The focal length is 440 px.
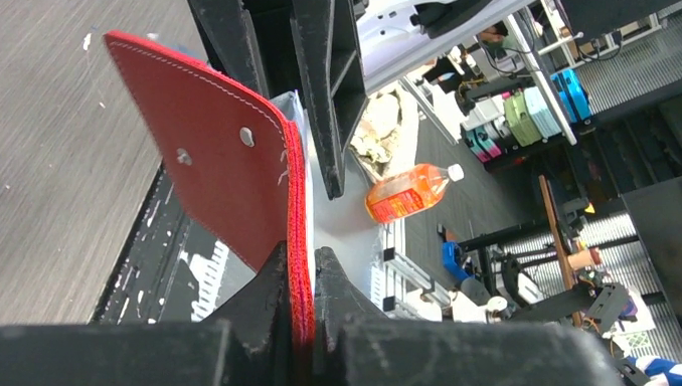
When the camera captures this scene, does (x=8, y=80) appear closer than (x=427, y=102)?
Yes

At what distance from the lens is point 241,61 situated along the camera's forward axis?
0.525 ft

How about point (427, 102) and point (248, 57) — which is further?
point (427, 102)

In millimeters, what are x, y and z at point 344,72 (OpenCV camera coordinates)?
(1, -54, 198)

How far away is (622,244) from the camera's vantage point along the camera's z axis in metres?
4.050

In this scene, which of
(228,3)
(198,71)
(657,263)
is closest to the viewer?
(198,71)

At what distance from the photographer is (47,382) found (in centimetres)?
2.9

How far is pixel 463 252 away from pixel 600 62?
107.72 inches

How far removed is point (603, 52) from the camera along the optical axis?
186.31 inches

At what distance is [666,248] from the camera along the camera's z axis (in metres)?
3.678

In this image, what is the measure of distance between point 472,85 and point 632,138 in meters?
4.042

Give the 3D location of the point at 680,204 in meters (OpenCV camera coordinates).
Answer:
(2.815, 0.097, 3.807)

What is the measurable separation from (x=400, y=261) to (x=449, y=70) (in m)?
0.830

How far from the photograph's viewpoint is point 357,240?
872 millimetres

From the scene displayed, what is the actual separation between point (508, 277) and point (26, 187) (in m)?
4.181

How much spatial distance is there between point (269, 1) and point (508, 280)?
4.284m

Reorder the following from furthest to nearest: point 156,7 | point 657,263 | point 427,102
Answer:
point 657,263, point 427,102, point 156,7

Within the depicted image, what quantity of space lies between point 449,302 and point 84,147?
0.880 meters

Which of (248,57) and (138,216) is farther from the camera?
(138,216)

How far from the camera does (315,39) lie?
0.159m

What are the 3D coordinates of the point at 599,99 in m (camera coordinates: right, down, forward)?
(2.660, -0.973, 4.688)

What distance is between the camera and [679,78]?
14.123ft

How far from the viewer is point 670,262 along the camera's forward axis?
3601mm
